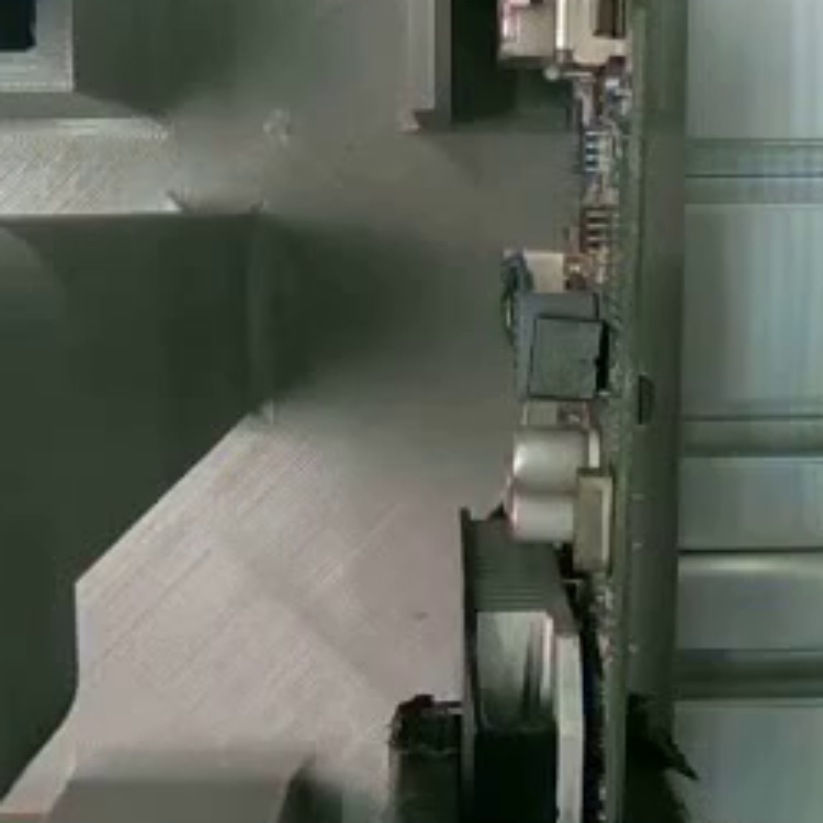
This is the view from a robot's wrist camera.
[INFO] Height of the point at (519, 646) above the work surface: 7.1 cm.
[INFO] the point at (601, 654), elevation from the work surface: 7.2 cm.
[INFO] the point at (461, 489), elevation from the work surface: 0.0 cm.
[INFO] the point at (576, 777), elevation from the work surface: 7.9 cm.
